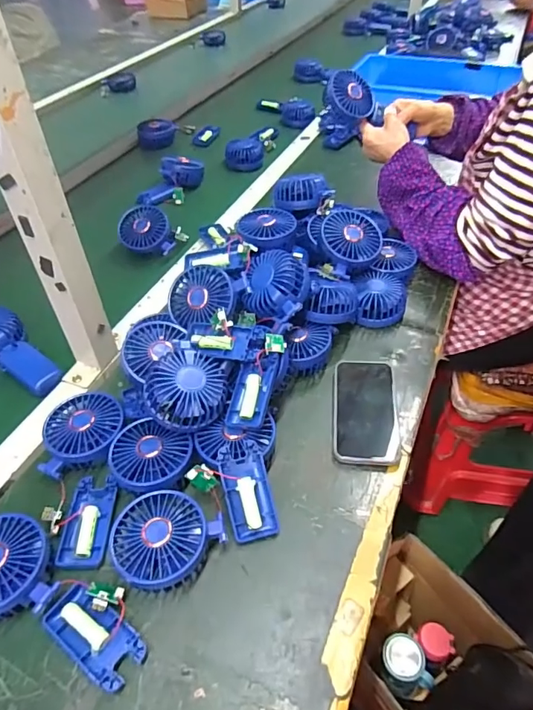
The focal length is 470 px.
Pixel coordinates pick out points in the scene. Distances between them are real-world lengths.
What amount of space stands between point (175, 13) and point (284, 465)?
196.6 cm

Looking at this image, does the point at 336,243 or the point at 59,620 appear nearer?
the point at 59,620

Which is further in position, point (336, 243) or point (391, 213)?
point (391, 213)

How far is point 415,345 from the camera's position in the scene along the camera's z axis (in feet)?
2.11

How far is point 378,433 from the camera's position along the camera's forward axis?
549 mm

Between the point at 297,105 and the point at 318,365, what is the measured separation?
33.78 inches

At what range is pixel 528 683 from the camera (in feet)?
2.13

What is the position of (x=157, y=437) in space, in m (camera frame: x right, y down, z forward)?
(-0.117, 0.089, 0.511)

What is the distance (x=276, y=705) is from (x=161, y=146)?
1.08 meters

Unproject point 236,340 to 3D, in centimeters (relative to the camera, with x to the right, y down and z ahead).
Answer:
(-3.5, -1.7, 54.9)

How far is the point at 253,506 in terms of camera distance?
0.47 metres

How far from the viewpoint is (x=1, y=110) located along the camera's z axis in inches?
15.75

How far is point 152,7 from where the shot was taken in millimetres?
1830

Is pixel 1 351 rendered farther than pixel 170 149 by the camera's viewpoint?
No

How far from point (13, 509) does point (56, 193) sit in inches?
13.13

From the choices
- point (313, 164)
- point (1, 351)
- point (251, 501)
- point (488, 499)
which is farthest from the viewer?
point (488, 499)

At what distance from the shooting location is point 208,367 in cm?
51.5

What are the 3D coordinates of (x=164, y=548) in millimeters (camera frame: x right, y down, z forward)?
(-94, 179, 437)

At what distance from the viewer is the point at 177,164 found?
37.38 inches

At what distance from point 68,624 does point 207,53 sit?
1791 millimetres

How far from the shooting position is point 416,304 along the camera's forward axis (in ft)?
2.33

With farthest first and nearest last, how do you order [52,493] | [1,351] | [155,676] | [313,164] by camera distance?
[313,164] > [1,351] > [52,493] > [155,676]

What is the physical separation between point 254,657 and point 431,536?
2.989 ft
